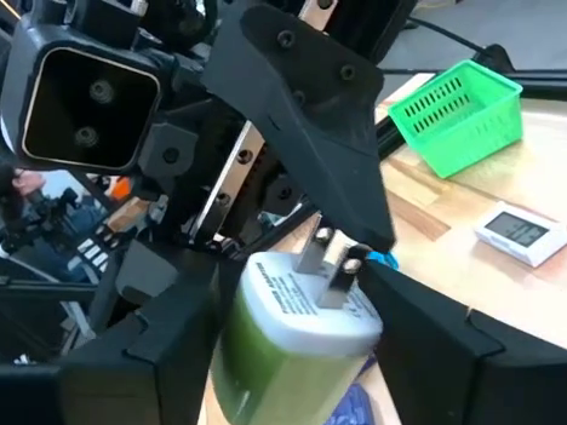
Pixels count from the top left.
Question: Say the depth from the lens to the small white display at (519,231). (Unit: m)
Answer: Roughly 0.306 metres.

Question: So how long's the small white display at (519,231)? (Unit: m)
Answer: Probably 0.058 metres.

